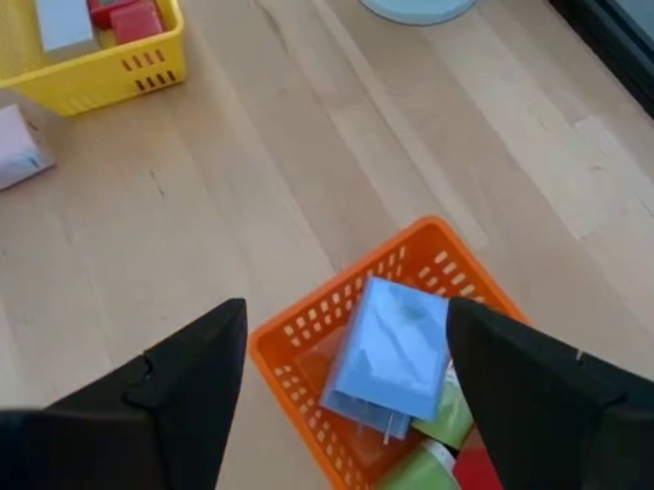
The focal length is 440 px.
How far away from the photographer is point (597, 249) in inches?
10.83

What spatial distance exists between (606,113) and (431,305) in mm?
210

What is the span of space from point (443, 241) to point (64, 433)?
19.9 cm

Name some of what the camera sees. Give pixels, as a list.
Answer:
- red tray (326,320)

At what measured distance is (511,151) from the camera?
0.962 ft

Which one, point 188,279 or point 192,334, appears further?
point 188,279

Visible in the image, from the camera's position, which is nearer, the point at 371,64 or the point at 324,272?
the point at 324,272

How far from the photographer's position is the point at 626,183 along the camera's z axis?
0.947 ft

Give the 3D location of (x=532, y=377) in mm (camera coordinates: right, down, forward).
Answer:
(33, 22, 73)

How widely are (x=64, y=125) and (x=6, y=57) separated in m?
0.051

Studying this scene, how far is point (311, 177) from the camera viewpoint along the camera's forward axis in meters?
0.285

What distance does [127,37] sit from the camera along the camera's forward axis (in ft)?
0.942

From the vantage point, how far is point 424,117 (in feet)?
0.982

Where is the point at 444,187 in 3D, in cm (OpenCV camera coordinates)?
(7.5, -3.7, 28.5)

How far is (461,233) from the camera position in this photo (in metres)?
0.276

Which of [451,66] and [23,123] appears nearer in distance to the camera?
[23,123]

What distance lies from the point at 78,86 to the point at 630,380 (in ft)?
1.002

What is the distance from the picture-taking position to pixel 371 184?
28.4 centimetres
